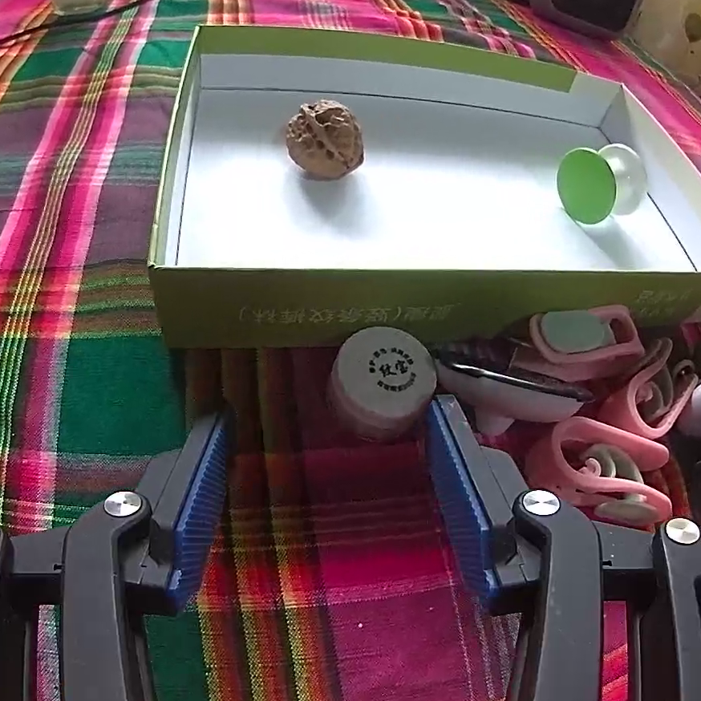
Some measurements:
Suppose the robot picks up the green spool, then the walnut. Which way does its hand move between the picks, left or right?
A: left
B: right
A
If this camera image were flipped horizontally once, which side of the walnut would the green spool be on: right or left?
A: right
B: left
B
